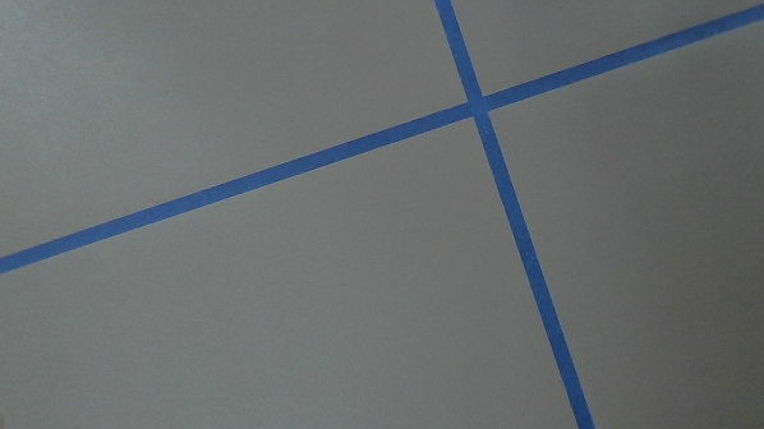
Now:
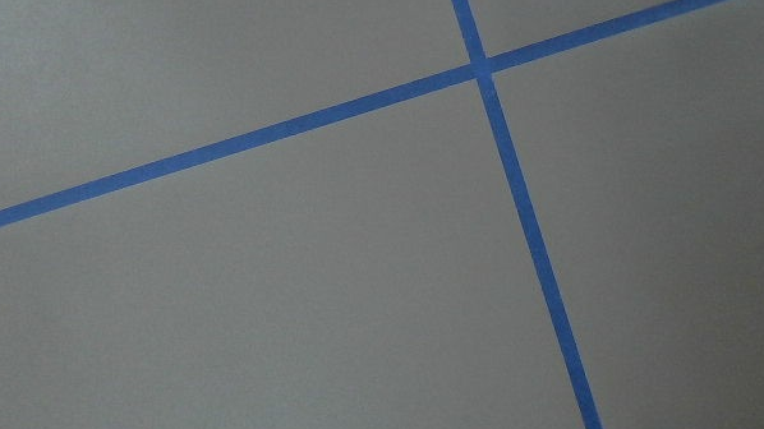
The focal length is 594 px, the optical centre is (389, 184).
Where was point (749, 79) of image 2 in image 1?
[744, 112]
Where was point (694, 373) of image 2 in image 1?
[696, 403]
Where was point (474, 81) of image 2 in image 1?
[472, 119]
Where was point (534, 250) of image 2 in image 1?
[534, 284]
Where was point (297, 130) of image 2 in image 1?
[300, 170]
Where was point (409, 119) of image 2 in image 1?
[409, 157]
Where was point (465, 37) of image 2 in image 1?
[462, 76]
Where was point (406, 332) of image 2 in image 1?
[410, 366]
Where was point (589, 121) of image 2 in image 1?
[586, 156]
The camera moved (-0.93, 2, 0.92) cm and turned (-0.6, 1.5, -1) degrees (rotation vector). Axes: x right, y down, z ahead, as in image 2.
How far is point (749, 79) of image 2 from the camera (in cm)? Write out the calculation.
In image 1: (744, 112)
Lens distortion: small
Corrected for the turn = (744, 112) rotated by (0.6, -1.5, 1) degrees = (725, 113)
Disparity in y = 113 − 79 = 34 px
Pixels from centre = 113 − 184 = -71 px
Depth = (focal length × move down − pixels from centre × move ahead) ÷ disparity = (594 × 2 − (-71) × 0.92) ÷ 34 = (1188 − (-65.32)) ÷ 34 = 1253.32 ÷ 34 = 36.9 cm
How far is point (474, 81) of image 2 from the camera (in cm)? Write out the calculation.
In image 1: (472, 119)
Lens distortion: small
Corrected for the turn = (472, 119) rotated by (0.6, -1.5, 1) degrees = (457, 114)
Disparity in y = 114 − 81 = 33 px
Pixels from centre = 114 − 184 = -70 px
Depth = (focal length × move down − pixels from centre × move ahead) ÷ disparity = (594 × 2 − (-70) × 0.92) ÷ 33 = (1188 − (-64.4)) ÷ 33 = 1252.4 ÷ 33 = 38.0 cm
